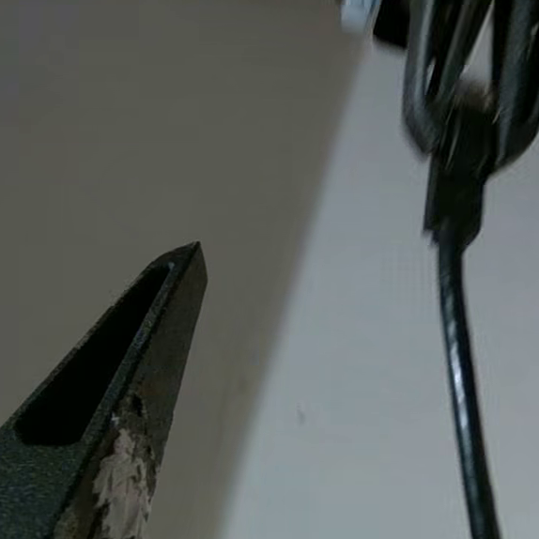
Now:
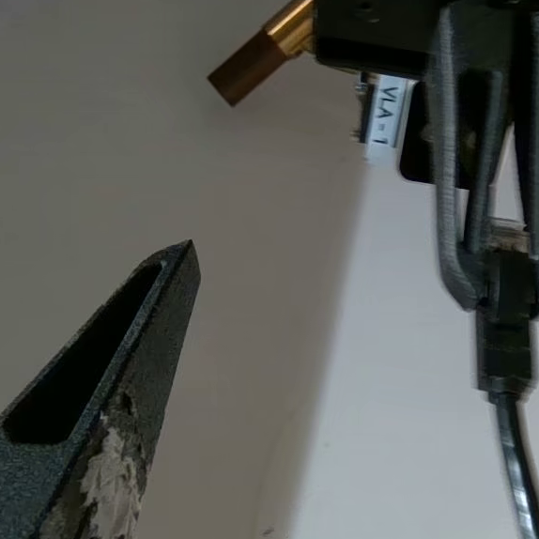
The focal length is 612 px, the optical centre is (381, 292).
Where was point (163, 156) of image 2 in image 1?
[154, 14]
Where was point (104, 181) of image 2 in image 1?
[92, 34]
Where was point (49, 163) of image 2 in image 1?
[34, 7]
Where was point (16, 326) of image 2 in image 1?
[0, 173]
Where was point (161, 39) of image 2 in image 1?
out of view
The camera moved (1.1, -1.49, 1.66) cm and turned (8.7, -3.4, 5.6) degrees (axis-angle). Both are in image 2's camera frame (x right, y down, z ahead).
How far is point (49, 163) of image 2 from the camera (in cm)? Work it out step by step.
Match in image 1: (34, 7)
Lens distortion: too large to triangulate
Estimated depth ≈ 44.5 cm
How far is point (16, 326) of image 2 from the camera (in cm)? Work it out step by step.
Match in image 1: (0, 173)
Lens distortion: too large to triangulate
Estimated depth ≈ 39.1 cm
